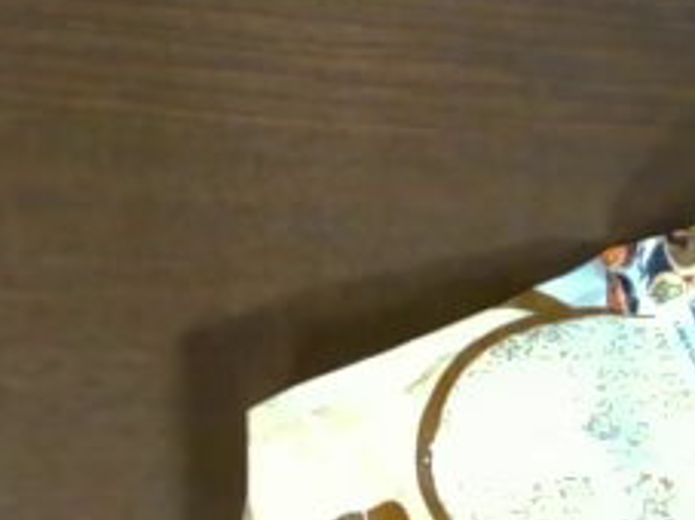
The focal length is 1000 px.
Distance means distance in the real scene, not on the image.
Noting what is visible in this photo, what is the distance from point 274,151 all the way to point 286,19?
42 millimetres

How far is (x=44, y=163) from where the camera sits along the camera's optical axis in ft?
1.03

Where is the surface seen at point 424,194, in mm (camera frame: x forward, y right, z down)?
(331, 25, -22)

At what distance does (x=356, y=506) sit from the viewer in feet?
1.01

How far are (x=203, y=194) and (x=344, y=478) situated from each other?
10.1 centimetres

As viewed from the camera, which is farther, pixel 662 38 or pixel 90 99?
pixel 662 38

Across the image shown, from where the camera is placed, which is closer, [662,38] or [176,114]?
[176,114]

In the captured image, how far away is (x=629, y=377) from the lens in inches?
12.96

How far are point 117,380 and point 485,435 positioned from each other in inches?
4.68

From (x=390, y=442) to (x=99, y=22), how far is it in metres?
0.16

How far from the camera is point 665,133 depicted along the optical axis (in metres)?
0.34

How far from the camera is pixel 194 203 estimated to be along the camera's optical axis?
32.0cm

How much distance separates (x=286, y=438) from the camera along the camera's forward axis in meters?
0.30

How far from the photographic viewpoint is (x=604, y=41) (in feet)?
1.11

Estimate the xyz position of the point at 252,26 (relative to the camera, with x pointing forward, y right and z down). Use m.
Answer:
(0.322, -0.030, -0.075)

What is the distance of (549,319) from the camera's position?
1.065ft

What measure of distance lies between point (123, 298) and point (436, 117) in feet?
0.39

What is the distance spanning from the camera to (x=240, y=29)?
0.32 metres

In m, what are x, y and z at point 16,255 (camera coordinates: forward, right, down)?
(0.313, -0.103, -0.001)
